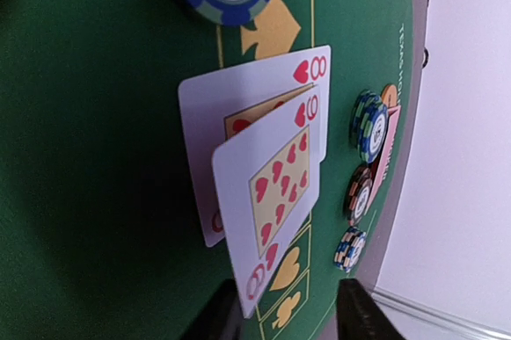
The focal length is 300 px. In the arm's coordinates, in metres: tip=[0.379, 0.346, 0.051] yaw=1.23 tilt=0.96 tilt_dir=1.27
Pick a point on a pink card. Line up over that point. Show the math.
Pink card: at (380, 168)
Going straight down, the gripper lands at: (219, 255)
Error right in the image ~ 0.182 m
Error up in the image ~ -0.041 m, after correcting for the viewing angle (in raw pixels, the point is above the landing spot)
Image right, in the arm's axes = (cos(yaw), sin(yaw)) = (cos(1.23), sin(1.23)) = (0.334, 0.942)
Image up, in the arm's axes = (-sin(yaw), cos(yaw)) = (-0.942, 0.334)
Move = error right * image right + error up * image up = 0.182 * (0.334, 0.942) + (-0.041) * (-0.942, 0.334) = (0.099, 0.158) m
Target = tip + move = (0.379, 0.346) + (0.099, 0.158) = (0.478, 0.504) m
Distance to move = sqrt(0.099**2 + 0.158**2) = 0.186 m
Lined up before moving (within 0.02 m)? 0.186 >= 0.02, so no
